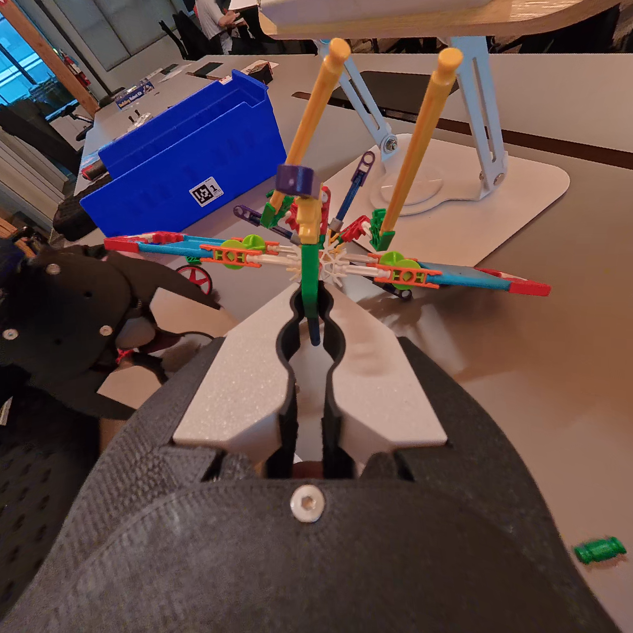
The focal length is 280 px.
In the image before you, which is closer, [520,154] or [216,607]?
[216,607]

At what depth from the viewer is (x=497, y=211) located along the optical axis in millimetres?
247

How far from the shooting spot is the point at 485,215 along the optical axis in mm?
249

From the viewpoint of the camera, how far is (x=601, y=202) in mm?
222

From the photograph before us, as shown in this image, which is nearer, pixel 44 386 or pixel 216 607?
pixel 216 607

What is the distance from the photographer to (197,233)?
0.41 metres

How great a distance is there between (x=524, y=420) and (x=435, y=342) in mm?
67

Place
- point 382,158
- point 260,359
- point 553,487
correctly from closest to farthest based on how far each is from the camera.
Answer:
1. point 260,359
2. point 553,487
3. point 382,158

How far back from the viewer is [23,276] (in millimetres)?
149

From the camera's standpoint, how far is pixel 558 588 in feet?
0.15

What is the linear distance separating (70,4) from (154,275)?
7.53m

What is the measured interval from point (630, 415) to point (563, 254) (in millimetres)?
115

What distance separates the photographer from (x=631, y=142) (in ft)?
0.80

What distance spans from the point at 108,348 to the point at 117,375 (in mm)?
17

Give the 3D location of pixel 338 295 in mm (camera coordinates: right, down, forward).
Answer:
(9, -10, 118)

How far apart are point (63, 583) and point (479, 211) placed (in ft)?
1.02

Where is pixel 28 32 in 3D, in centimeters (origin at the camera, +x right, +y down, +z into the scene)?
(-329.6, -325.2, 303.4)

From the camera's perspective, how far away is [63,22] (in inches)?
170.12

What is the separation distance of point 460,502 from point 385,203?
291mm

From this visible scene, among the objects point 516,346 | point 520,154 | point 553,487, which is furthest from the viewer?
point 520,154

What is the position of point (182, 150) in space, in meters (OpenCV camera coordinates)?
(-0.172, -0.213, 0.349)

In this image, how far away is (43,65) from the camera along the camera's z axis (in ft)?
13.18
